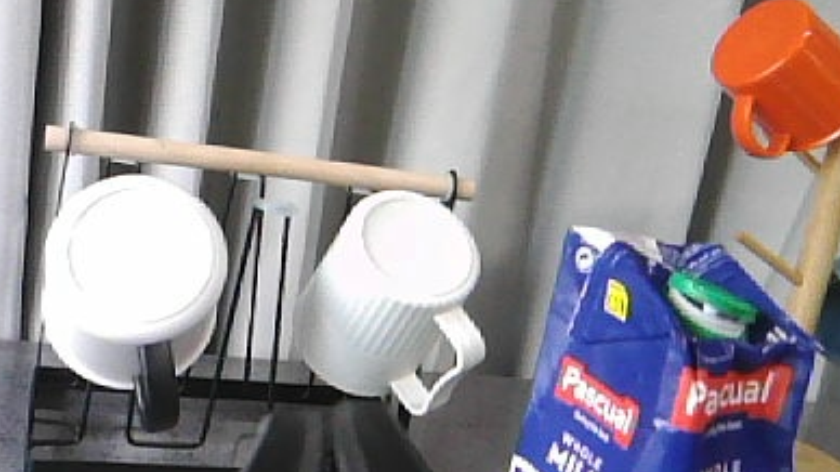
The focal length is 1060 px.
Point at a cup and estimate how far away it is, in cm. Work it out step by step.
Position in the image: (392, 282)
Edges: (323, 257), (484, 354)
Size in the image = √((484 − 323)² + (354 − 257)²) = 188 px
True size ≈ 9.9 cm
Distance = focal length × true size / size in the image = 1060 × 9.9 / 188 = 55.8 cm
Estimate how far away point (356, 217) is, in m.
0.548
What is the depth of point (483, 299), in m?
0.842
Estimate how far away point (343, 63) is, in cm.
74.4
